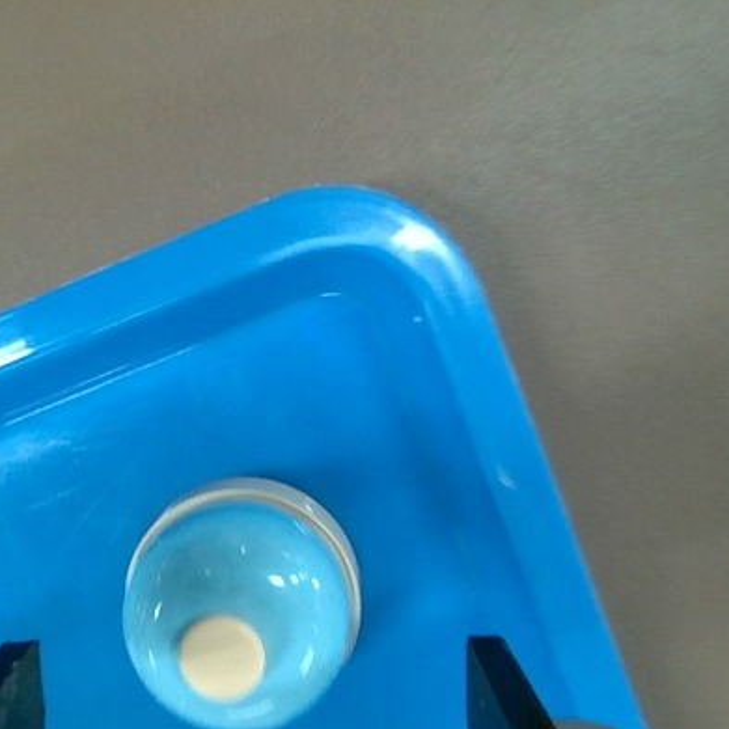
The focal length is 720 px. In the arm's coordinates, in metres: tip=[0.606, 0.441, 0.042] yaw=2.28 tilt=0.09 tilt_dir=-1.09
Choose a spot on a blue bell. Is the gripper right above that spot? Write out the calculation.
Blue bell: pixel (241, 629)
Spot straight below the gripper: (254, 645)
Offset right in the picture ≈ -0.003 m
Offset up in the picture ≈ 0.004 m
Picture right, in the arm's axes = (cos(yaw), sin(yaw)) = (cos(2.28), sin(2.28)) = (-0.651, 0.759)
Picture up, in the arm's axes = (-sin(yaw), cos(yaw)) = (-0.759, -0.651)
Move = offset right * picture right + offset up * picture up = -0.003 * (-0.651, 0.759) + 0.004 * (-0.759, -0.651) = (-0.001, -0.005) m
New position = tip + move = (0.606, 0.441) + (-0.001, -0.005) = (0.605, 0.436) m
Distance to move = sqrt((-0.001)^2 + (-0.005)^2) = 0.005 m
Lined up (within 0.02 m)? 0.005 < 0.02, so yes
